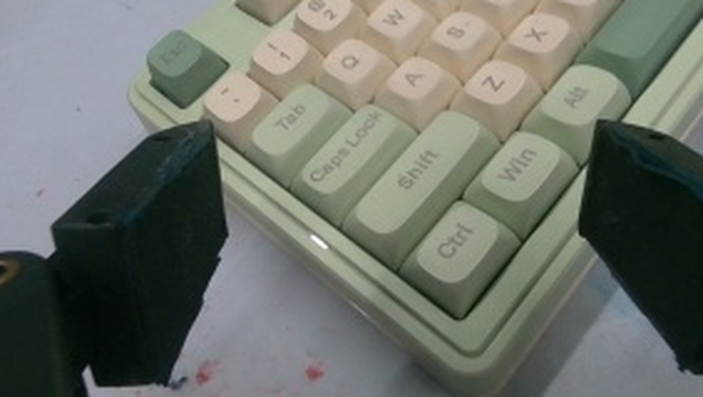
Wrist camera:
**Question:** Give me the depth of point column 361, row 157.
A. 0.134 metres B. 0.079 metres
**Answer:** A

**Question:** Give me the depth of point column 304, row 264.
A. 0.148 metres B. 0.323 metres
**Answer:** A

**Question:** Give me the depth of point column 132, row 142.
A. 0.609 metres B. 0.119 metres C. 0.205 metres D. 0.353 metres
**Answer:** C

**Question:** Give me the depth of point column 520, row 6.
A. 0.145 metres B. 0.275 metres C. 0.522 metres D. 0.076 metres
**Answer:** A

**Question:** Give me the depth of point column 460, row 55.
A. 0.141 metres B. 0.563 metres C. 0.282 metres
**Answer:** A

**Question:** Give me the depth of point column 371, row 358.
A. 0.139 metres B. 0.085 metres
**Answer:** A

